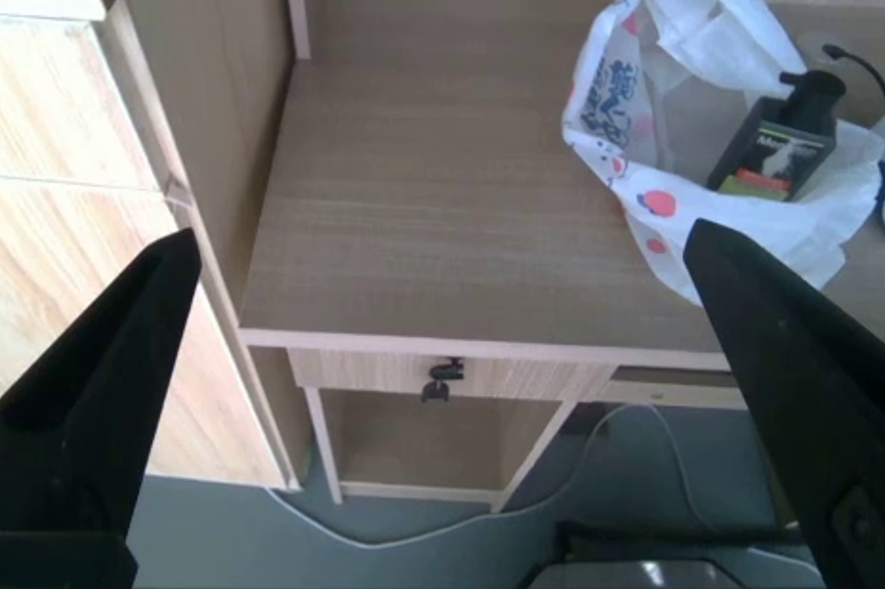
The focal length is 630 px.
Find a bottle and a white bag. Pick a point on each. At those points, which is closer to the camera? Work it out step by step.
Bottle: at (782, 143), depth ~ 49.9 cm
White bag: at (689, 52), depth ~ 60.6 cm
Comparison: 49.9 < 60.6
Closer: bottle
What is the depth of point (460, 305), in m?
0.51
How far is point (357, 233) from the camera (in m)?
0.55
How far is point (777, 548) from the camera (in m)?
1.08
